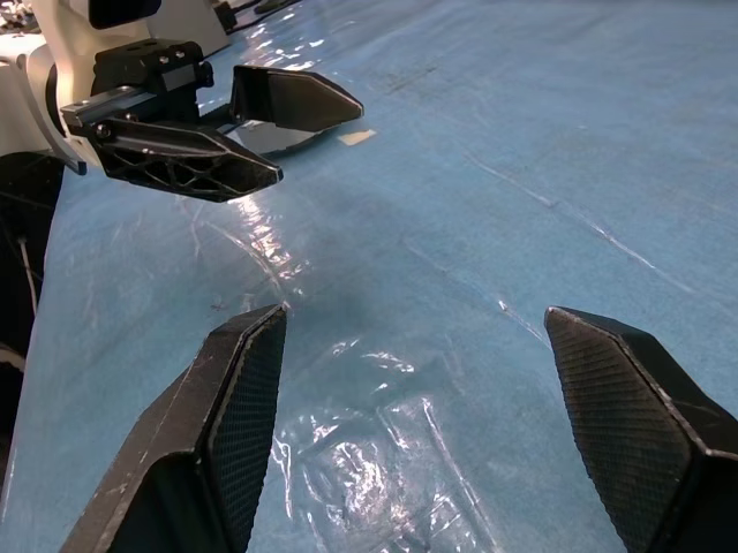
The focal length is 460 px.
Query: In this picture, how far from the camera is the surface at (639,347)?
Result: approximately 7.6 cm
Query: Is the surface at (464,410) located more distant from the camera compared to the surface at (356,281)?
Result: no
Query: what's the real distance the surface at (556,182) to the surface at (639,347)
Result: approximately 18.6 cm
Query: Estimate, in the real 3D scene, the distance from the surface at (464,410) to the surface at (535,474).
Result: approximately 3.2 cm
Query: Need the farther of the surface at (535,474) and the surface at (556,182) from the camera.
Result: the surface at (556,182)
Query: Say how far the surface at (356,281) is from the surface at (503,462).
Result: approximately 11.6 cm
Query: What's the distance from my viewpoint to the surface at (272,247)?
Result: approximately 28.5 cm
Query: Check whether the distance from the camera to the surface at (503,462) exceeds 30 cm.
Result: no
